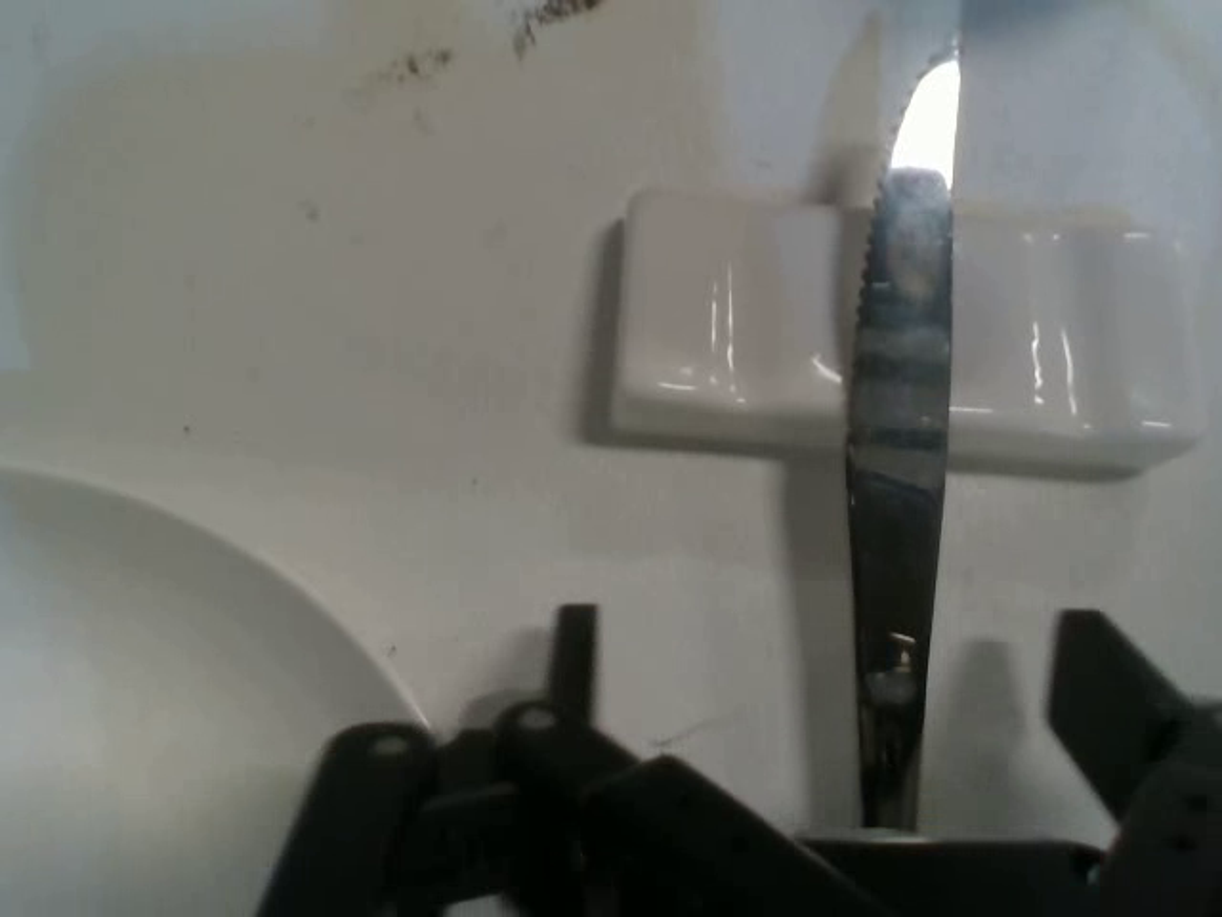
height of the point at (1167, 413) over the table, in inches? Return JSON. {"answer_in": 0.7}
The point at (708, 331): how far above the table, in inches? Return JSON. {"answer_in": 0.6}
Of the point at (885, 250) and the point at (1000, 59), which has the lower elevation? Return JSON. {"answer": "point at (1000, 59)"}
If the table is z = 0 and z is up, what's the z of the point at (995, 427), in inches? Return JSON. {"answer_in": 0.6}
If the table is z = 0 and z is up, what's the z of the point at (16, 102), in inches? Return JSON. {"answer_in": 0.0}
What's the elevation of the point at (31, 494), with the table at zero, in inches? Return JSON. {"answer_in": 1.0}
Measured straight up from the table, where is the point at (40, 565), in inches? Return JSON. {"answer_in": 0.7}
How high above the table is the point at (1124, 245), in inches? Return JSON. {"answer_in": 0.6}
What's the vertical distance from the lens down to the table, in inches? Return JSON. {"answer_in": 8.3}
